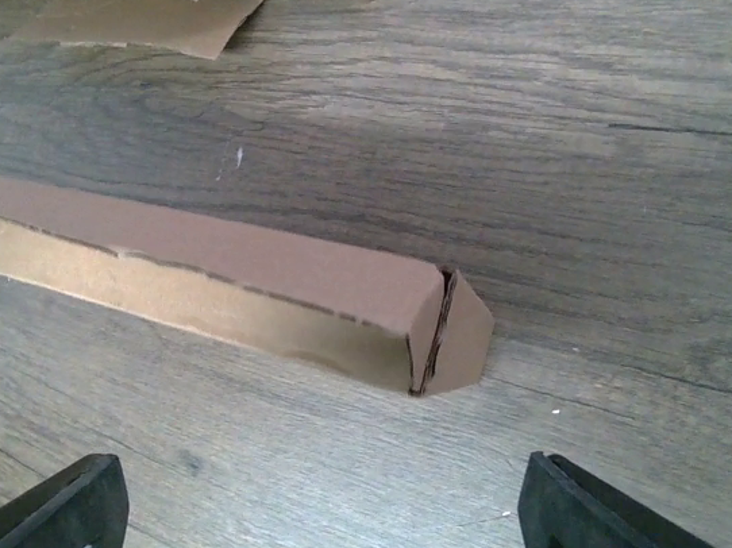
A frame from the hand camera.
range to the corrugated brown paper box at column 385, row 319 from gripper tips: 3cm
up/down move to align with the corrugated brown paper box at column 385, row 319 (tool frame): 2cm up
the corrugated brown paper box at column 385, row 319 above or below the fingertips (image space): above
